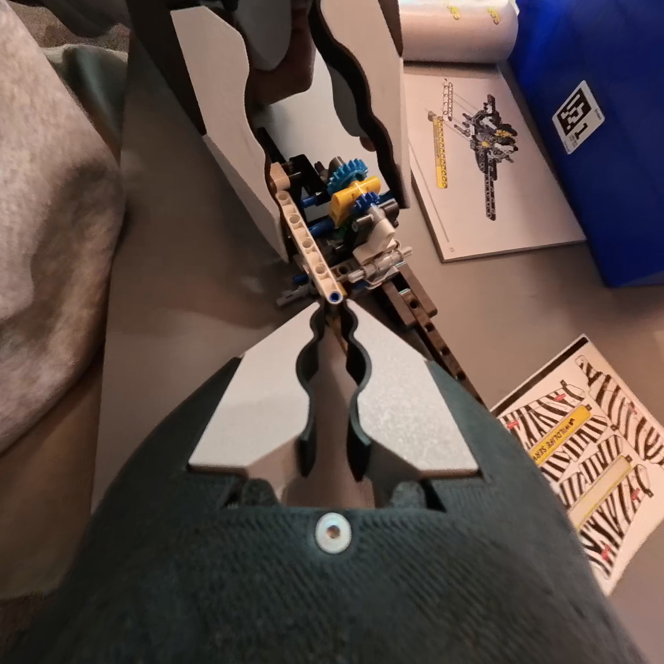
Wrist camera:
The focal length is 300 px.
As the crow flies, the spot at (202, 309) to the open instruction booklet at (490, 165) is 24 centimeters.
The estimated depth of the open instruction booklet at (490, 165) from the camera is 23 centimeters.
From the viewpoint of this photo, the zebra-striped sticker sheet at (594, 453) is 18 centimeters away.
